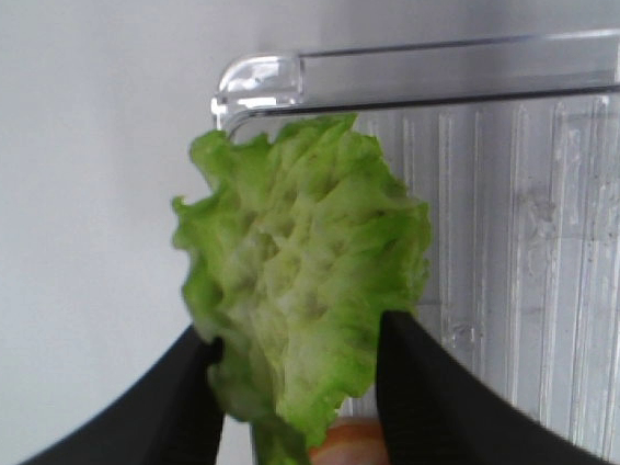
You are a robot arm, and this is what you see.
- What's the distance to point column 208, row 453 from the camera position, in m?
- 0.104 metres
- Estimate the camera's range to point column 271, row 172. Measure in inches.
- 4.9 inches
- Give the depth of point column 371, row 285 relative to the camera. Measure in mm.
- 172 millimetres
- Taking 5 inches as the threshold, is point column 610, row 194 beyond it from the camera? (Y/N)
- Y
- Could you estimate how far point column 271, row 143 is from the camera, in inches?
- 4.8 inches
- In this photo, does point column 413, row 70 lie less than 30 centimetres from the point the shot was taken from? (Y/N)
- Y
